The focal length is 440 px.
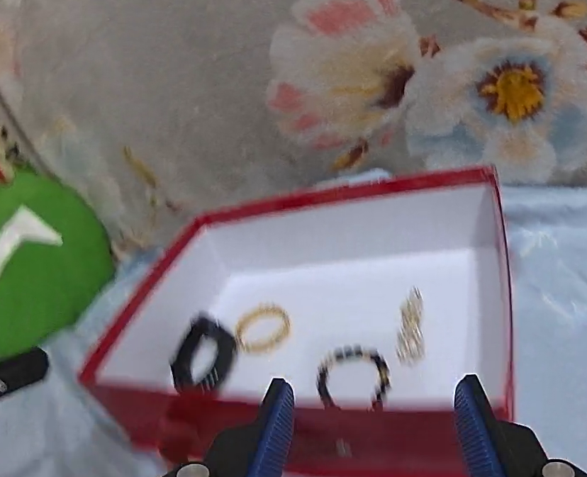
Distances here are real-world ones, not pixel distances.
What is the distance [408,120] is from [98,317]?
48.4 cm

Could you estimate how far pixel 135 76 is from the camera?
49.3cm

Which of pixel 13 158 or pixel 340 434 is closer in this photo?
pixel 340 434

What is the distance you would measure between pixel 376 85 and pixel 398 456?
35.0 cm

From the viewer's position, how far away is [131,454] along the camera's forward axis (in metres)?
0.34

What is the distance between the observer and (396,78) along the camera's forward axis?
1.370 feet

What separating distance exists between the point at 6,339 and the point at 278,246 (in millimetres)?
477

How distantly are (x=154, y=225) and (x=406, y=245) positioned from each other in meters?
0.40

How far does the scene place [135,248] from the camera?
0.70 meters

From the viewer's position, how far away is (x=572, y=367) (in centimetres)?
27.2

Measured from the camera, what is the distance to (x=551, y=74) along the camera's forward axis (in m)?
0.36

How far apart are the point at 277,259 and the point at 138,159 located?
0.25m

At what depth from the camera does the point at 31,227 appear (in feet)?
2.07

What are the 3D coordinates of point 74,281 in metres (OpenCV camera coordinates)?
(-0.359, 0.059, 0.648)

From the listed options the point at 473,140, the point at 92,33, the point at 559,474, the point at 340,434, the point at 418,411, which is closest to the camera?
the point at 559,474

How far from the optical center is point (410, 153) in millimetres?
472

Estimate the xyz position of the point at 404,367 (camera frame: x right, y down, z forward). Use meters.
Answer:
(0.085, 0.100, 0.322)

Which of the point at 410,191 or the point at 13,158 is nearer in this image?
the point at 410,191

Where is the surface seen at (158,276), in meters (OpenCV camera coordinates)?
(-0.139, 0.035, 0.434)

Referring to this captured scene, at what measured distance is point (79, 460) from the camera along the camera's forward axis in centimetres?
35.5

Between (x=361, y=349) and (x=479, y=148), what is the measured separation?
0.25 metres

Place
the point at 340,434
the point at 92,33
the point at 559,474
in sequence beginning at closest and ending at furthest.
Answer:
the point at 559,474
the point at 340,434
the point at 92,33
